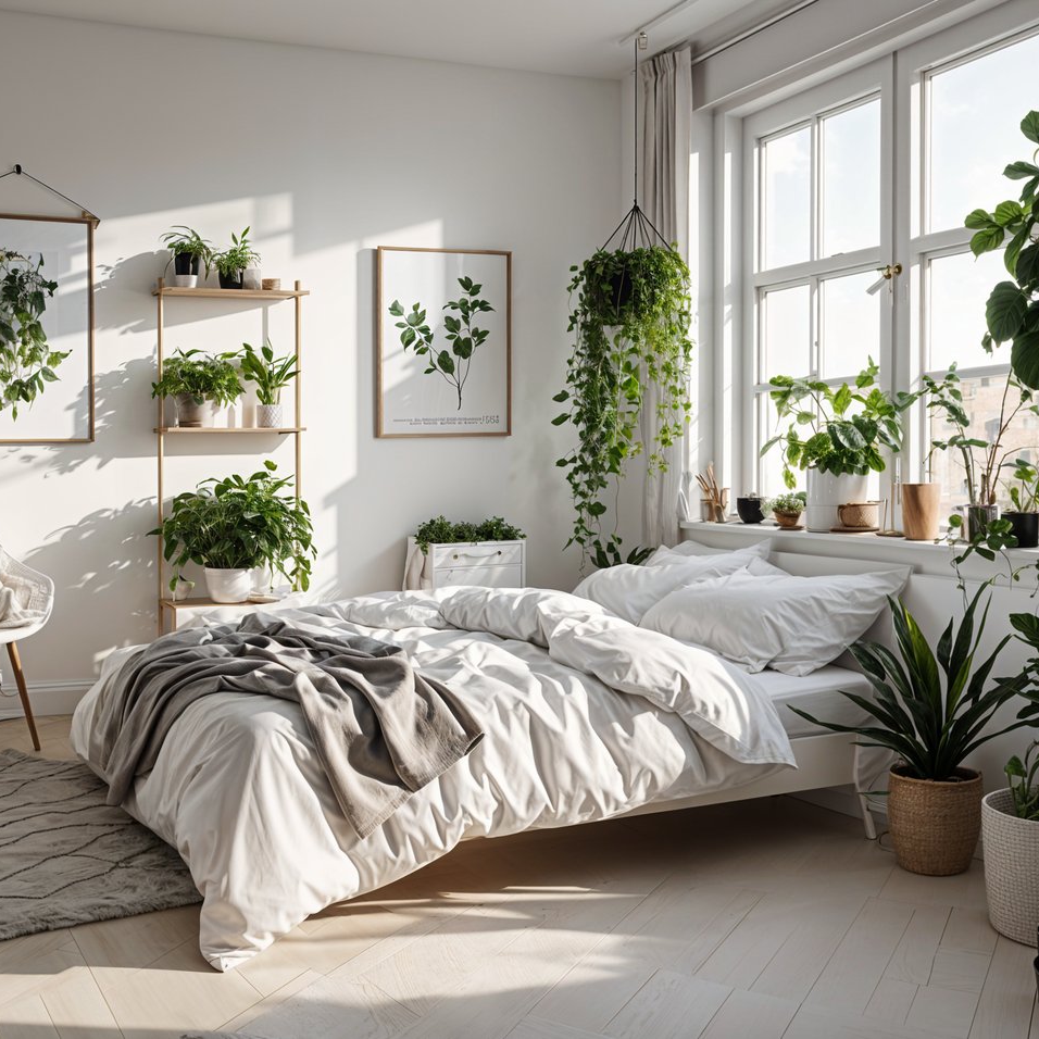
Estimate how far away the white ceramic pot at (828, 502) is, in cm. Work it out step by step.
Opposite edges: (806, 476), (874, 476)
Actual size ≈ 24.8 cm
Apparent size = 874 - 806 = 68 px
Focal length ≈ 1150 px
Depth = focal length × actual size / apparent size = 1150 × 24.8 / 68 = 419.4 cm
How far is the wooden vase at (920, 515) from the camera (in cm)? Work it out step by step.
Opposite edges: (920, 483), (921, 541)
Actual size ≈ 19.1 cm
Apparent size = √((921 - 920)² + (541 - 483)²) = 58 px
Depth = focal length × actual size / apparent size = 1150 × 19.1 / 58 = 378.7 cm
